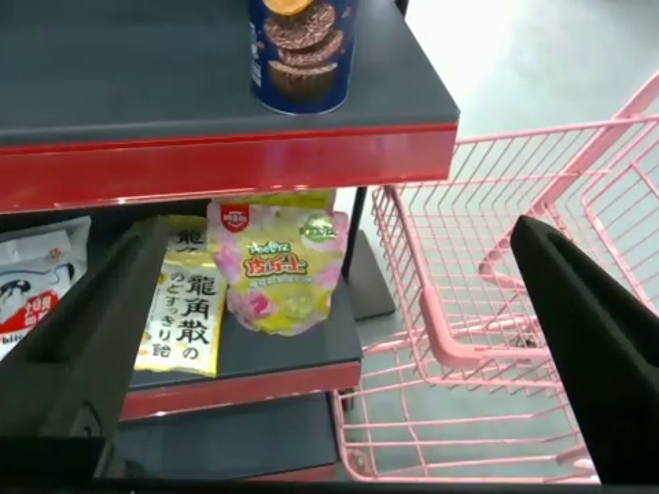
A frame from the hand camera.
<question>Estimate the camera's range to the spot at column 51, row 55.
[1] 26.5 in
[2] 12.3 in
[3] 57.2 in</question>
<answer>2</answer>
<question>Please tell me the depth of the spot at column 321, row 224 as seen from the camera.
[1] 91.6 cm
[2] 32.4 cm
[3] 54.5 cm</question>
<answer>3</answer>
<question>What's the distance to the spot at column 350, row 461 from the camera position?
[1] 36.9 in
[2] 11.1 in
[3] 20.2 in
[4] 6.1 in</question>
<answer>1</answer>
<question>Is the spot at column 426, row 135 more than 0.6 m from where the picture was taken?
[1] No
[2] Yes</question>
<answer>1</answer>
